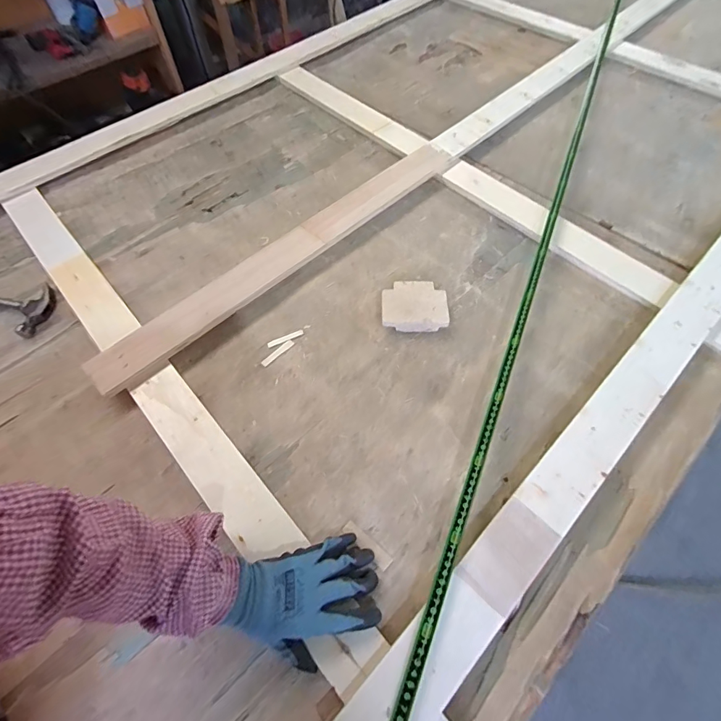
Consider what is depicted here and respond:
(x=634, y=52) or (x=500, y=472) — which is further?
(x=634, y=52)

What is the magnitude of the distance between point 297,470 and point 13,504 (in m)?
0.33

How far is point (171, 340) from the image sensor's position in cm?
64.6

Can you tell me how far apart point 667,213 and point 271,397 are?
0.81 m

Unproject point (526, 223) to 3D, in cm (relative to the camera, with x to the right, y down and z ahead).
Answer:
(31.2, -25.6, 78.4)

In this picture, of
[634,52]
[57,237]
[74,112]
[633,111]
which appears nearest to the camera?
[57,237]

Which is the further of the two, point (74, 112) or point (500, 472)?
point (74, 112)

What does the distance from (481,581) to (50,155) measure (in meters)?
1.10

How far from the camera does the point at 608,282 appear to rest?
0.72 m

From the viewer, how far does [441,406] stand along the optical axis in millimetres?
612

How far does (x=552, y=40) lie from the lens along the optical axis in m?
1.13

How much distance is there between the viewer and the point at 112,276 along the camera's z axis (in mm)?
755

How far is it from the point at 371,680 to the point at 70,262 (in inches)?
31.38

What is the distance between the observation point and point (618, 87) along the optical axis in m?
1.03

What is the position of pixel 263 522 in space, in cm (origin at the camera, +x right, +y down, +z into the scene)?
(-12.2, 20.5, 52.9)

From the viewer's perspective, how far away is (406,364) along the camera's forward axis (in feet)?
2.14

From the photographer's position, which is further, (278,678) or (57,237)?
(57,237)

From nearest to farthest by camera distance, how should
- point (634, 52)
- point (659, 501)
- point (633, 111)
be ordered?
point (659, 501), point (633, 111), point (634, 52)

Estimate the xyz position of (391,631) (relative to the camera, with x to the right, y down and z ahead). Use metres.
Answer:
(0.035, 0.307, 0.473)

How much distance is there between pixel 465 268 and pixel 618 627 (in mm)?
962

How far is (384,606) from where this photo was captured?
488mm

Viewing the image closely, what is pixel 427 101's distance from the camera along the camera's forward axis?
1.03 metres

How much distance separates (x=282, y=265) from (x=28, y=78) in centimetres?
141.6
